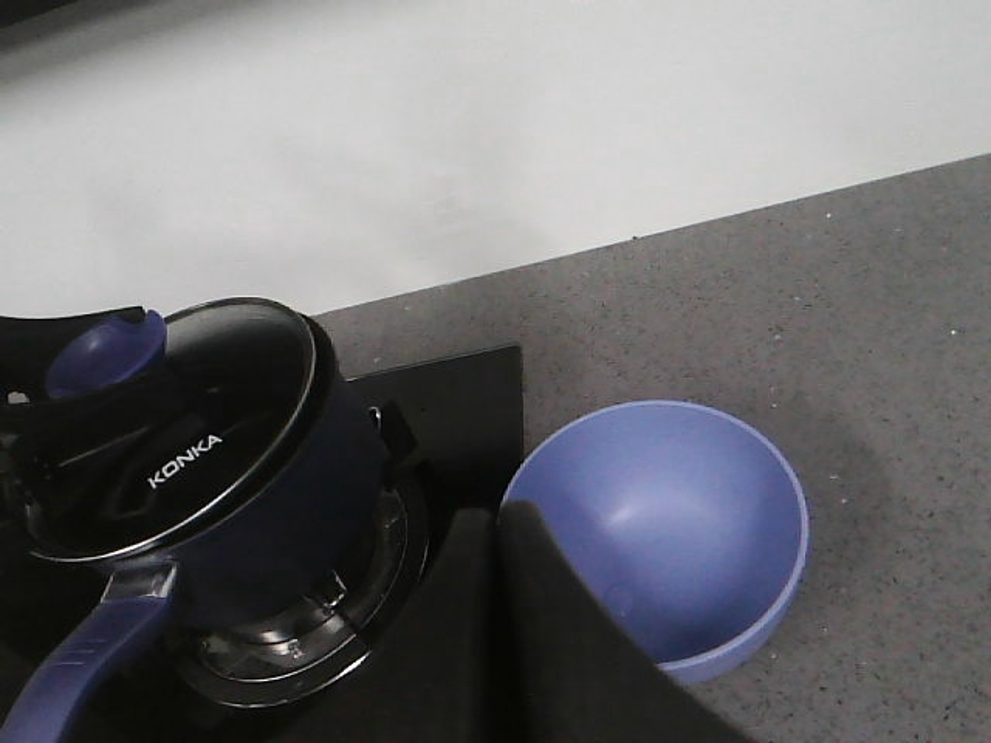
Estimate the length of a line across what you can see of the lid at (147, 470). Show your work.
Actual size: about 16.6 cm
Edges: (61, 559), (300, 314)
Size in the image = sqrt((300 - 61)^2 + (559 - 314)^2) = 342 px
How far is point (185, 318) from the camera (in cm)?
46.1
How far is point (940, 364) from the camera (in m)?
0.464
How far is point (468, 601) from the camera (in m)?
0.085
